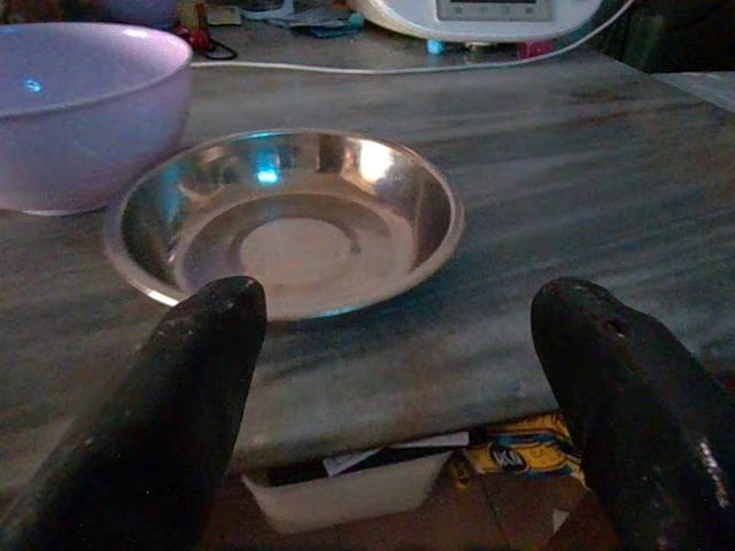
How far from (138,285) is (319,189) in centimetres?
11.1

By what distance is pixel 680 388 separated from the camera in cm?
6.1

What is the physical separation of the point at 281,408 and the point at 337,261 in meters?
0.08

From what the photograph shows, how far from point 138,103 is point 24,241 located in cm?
8.1

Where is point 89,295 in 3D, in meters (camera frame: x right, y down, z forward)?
(-0.115, 0.008, 0.187)

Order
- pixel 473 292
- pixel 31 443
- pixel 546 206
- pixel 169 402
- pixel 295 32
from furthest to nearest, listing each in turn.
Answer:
pixel 295 32 → pixel 546 206 → pixel 473 292 → pixel 31 443 → pixel 169 402

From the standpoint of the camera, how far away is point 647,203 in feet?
0.84

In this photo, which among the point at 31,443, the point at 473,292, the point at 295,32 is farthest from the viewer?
the point at 295,32

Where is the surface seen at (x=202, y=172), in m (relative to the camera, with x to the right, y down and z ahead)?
(-0.086, -0.052, 0.236)

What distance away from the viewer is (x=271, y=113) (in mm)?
350

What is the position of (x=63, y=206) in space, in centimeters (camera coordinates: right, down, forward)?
(-14.9, -3.3, 22.2)

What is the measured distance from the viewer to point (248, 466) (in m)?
0.14

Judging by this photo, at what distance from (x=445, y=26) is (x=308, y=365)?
0.48 metres

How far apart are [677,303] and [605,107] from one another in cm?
23.6

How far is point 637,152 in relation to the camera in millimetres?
307

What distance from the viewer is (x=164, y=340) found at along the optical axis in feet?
0.23

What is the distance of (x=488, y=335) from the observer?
0.590 feet

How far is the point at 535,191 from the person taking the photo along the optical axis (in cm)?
26.0

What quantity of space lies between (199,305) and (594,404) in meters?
0.07

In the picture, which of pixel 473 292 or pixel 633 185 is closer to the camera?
pixel 473 292

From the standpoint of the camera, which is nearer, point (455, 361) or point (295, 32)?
point (455, 361)

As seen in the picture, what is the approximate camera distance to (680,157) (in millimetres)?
302
